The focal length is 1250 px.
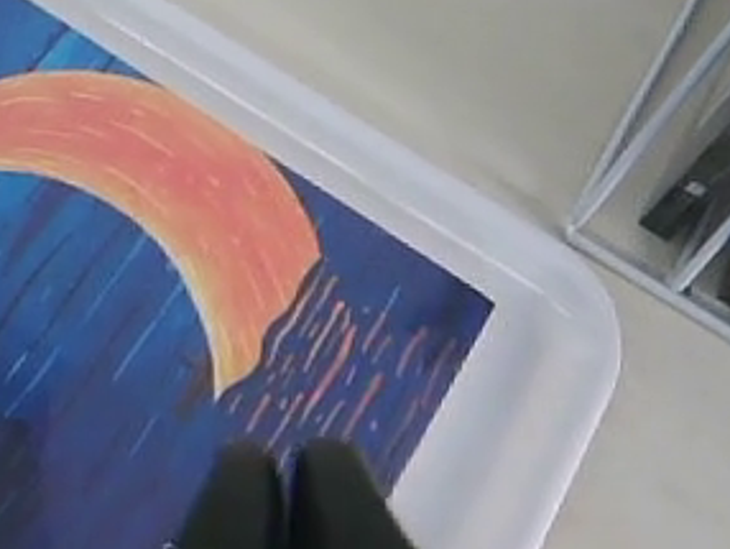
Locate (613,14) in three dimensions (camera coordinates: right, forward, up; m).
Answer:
(0.081, 0.411, 0.085)

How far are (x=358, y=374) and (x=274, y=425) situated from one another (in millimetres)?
27

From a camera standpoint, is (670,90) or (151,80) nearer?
(151,80)

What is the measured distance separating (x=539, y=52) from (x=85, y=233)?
0.516 ft

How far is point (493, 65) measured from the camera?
1.295ft

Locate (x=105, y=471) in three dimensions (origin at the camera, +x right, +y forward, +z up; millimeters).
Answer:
(-65, 316, -49)

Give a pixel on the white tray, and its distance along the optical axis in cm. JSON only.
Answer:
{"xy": [550, 366], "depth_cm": 35.7}

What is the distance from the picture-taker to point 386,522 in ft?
0.34

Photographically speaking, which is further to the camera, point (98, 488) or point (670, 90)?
point (670, 90)

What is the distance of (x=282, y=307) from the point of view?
34.2 centimetres

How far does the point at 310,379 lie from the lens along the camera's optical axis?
13.27 inches

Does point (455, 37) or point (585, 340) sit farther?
point (455, 37)

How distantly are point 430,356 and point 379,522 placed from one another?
24.7cm

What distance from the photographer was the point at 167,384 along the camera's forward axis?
327mm

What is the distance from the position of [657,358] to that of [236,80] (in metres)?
0.15

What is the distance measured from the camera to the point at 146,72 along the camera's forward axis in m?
0.36

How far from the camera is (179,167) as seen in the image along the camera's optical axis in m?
0.35

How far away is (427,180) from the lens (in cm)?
37.1
